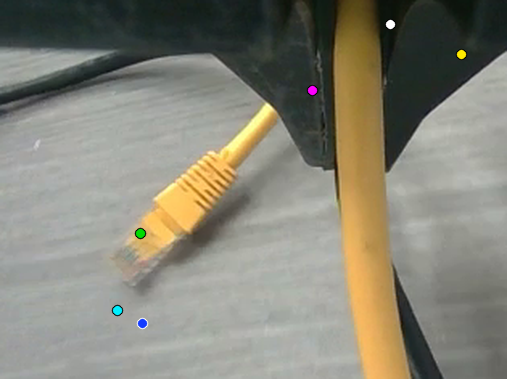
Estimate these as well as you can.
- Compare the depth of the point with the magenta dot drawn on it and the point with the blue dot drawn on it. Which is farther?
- the point with the blue dot drawn on it
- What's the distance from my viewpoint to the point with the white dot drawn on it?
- approx. 3.0 inches
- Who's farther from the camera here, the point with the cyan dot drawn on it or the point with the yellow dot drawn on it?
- the point with the cyan dot drawn on it
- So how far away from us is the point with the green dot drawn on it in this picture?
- approx. 8.2 inches
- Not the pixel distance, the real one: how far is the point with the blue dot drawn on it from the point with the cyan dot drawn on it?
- approx. 0.4 inches
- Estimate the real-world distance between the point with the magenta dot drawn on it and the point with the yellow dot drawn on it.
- approx. 0.9 inches
